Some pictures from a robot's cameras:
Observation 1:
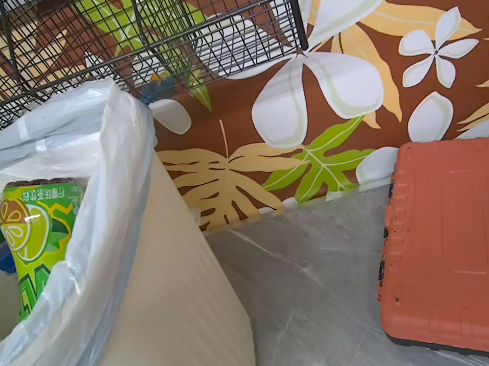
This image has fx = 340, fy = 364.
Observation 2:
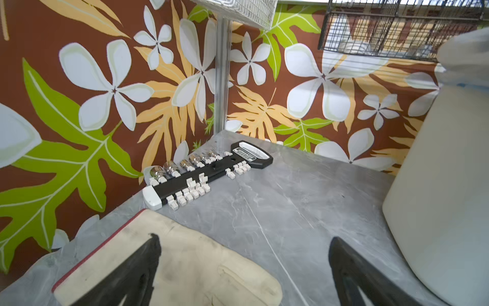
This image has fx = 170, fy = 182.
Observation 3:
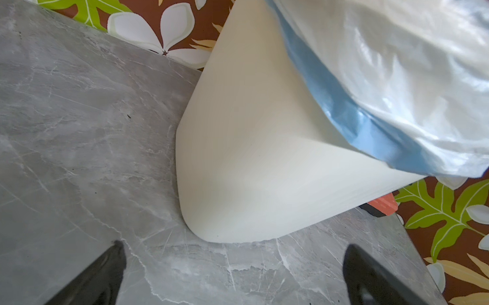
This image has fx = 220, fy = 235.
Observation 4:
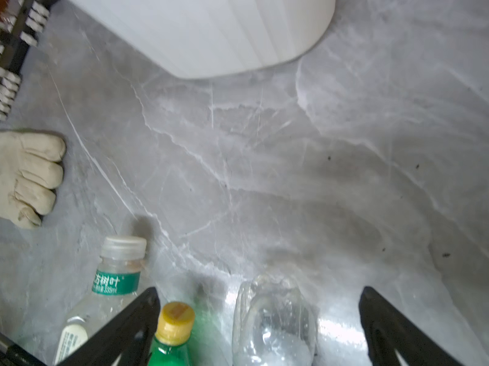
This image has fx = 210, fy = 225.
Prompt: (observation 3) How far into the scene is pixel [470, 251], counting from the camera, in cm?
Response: 59.7cm.

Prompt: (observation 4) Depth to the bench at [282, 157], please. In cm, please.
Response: 19.2cm.

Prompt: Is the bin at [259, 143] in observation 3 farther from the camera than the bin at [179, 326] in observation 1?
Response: No.

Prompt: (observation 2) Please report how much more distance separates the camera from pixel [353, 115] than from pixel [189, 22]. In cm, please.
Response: 10.1cm.

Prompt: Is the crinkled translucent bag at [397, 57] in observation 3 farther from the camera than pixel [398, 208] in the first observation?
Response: No.

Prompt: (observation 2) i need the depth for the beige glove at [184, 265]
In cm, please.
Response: 22.1cm.

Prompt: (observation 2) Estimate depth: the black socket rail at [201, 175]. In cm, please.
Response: 35.9cm.

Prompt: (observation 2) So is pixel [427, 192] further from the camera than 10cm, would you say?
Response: Yes.

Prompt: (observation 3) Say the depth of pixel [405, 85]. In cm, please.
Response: 9.5cm.

